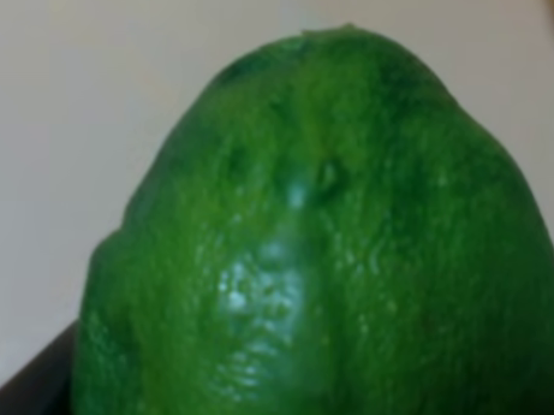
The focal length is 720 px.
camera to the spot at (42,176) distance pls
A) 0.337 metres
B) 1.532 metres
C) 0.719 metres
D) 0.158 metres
A
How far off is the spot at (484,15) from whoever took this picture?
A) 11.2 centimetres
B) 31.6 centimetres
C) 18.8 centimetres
B
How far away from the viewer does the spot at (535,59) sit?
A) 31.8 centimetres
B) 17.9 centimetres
A
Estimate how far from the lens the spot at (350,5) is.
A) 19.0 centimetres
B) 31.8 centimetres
B
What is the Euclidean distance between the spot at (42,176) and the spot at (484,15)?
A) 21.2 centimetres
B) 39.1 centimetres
A
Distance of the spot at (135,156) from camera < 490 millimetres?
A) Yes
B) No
A
